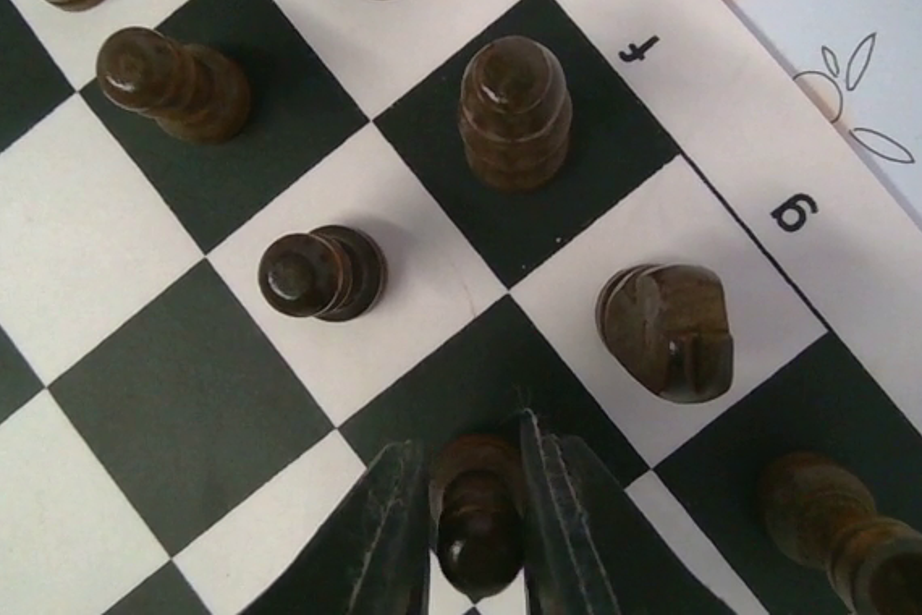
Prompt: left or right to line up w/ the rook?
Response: Pretty sure it's right.

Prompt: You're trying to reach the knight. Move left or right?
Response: For the knight, it's right.

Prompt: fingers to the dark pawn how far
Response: Distance is 0.3 in.

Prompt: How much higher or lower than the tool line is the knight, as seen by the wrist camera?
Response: 1.1 in up.

